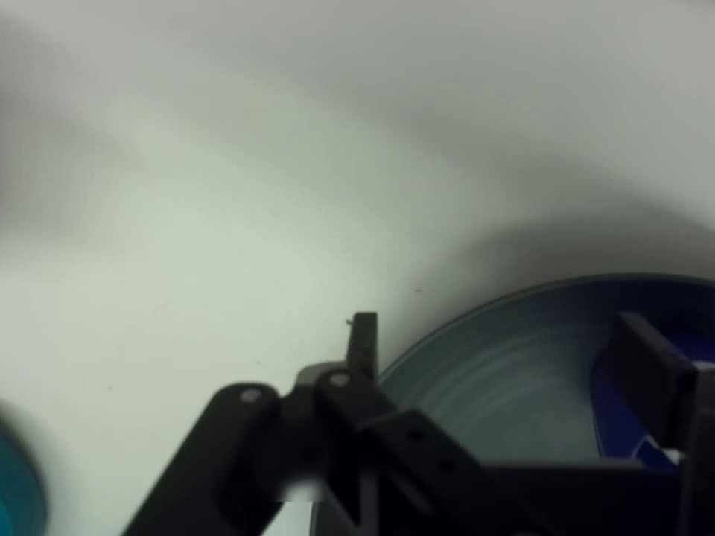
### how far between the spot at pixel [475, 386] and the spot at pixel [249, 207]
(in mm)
128 millimeters

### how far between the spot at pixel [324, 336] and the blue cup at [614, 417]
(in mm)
127 millimeters

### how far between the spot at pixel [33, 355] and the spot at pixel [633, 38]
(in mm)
304 millimeters

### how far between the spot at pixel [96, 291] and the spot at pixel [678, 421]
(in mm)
243 millimeters

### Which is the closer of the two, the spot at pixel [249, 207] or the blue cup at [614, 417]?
the blue cup at [614, 417]

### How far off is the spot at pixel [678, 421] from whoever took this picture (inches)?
4.9 inches

